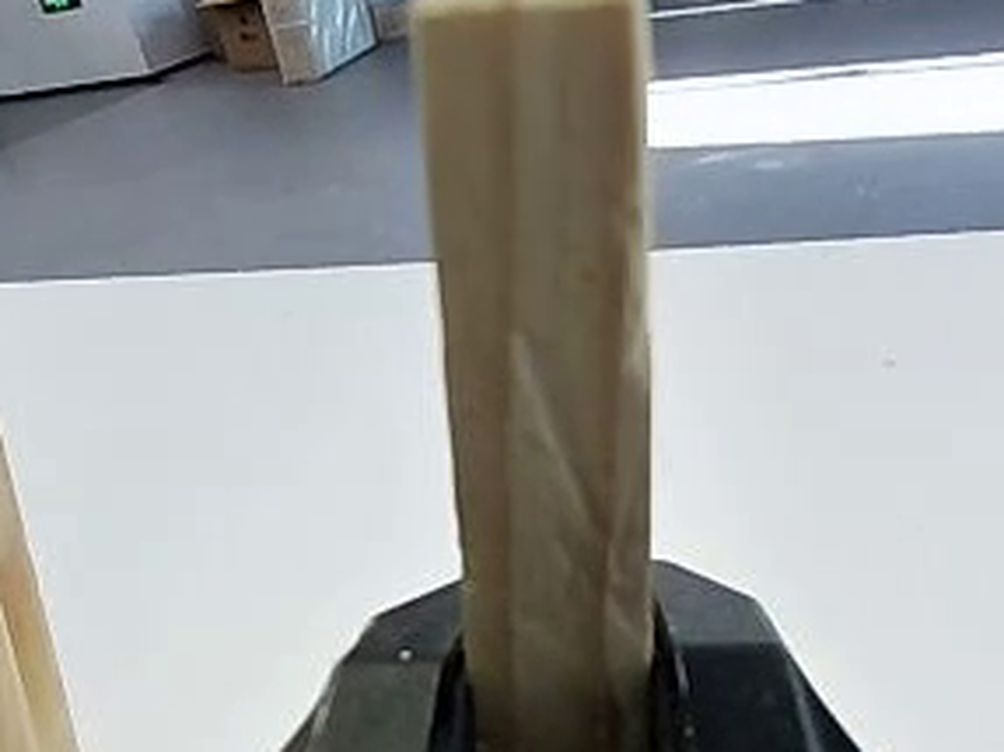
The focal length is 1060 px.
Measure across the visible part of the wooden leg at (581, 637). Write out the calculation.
Real size ~ 1.2 cm
Endpoints: (467, 639), (648, 637)
Size in pixels = sqrt((648 - 467)**2 + (639 - 637)**2) = 181 px
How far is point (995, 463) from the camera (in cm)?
31.8
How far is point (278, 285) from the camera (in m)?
0.59
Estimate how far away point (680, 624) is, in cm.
7.9
